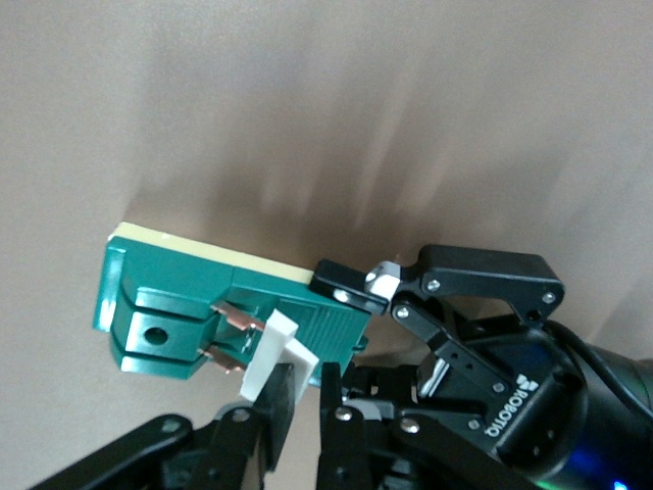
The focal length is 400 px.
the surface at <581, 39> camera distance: 17.3 cm
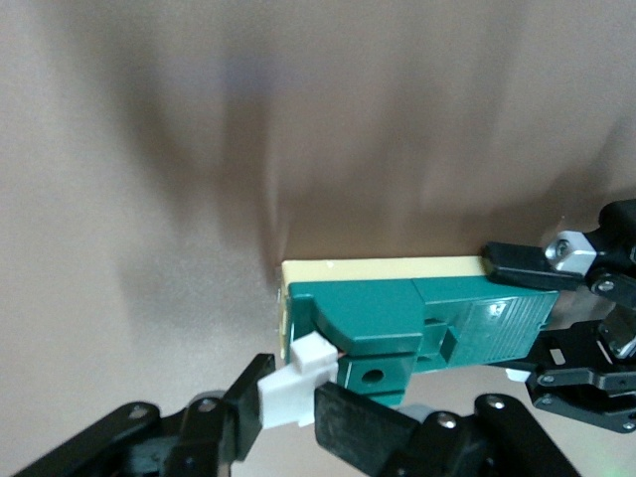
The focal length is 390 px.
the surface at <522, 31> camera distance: 13.4 cm
